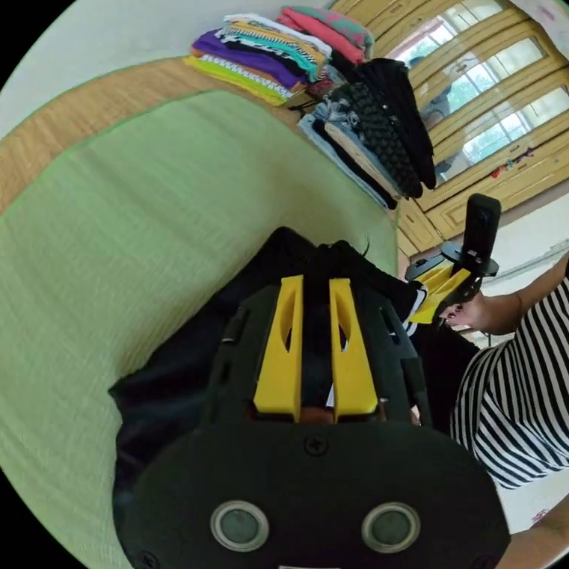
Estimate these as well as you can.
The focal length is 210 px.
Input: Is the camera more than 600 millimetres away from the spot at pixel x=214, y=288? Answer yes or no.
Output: No.
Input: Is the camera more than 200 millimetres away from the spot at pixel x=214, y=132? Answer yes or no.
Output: Yes.
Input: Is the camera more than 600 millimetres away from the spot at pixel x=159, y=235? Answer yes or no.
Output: No.
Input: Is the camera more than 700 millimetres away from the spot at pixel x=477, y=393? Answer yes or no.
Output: No.
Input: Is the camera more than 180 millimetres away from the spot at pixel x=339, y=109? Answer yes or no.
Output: Yes.
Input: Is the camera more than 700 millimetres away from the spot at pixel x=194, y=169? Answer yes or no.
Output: No.
